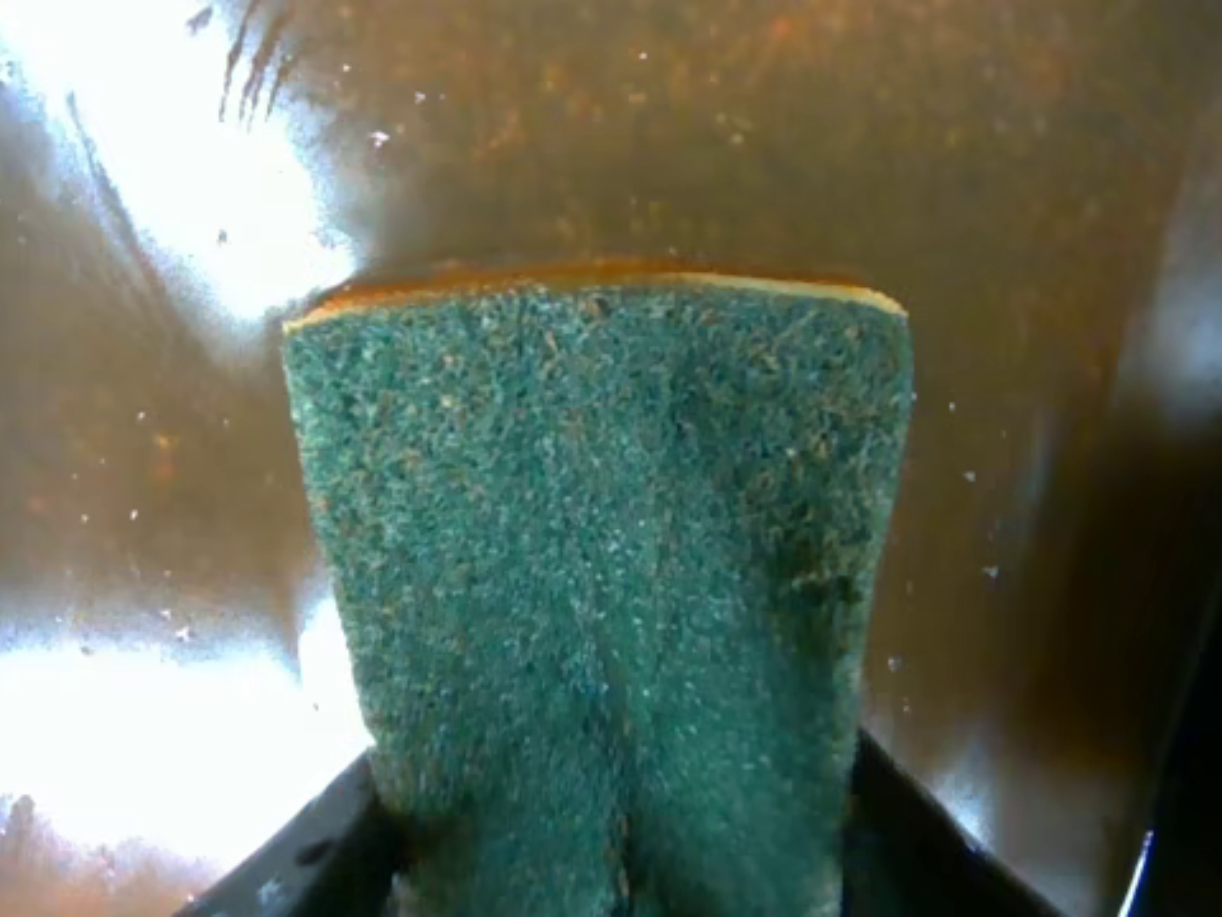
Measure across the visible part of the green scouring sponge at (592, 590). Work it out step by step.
Real size ≈ 4.9 cm
Edge pixels: (334, 590), (871, 590)
Size in the image = 871 − 334 = 537 px
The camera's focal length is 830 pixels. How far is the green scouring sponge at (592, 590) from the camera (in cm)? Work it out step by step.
Distance = focal length × real size / size in the image = 830 × 4.9 / 537 = 7.6 cm
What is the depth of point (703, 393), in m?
0.070
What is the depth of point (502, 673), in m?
0.077
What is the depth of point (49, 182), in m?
0.091
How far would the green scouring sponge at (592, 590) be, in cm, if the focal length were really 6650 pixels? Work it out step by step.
Distance = focal length × real size / size in the image = 6650 × 4.9 / 537 = 60.7 cm
